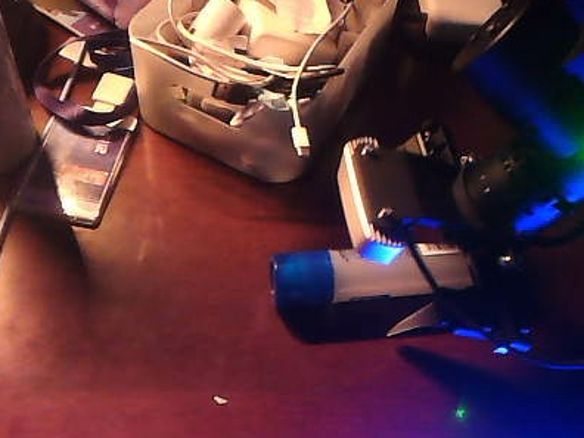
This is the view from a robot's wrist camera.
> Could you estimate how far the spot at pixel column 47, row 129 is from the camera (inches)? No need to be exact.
21 inches
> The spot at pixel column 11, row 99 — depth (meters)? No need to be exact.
0.48 meters
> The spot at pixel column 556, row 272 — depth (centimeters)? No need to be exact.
51 centimeters
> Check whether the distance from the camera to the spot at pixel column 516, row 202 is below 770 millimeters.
Yes
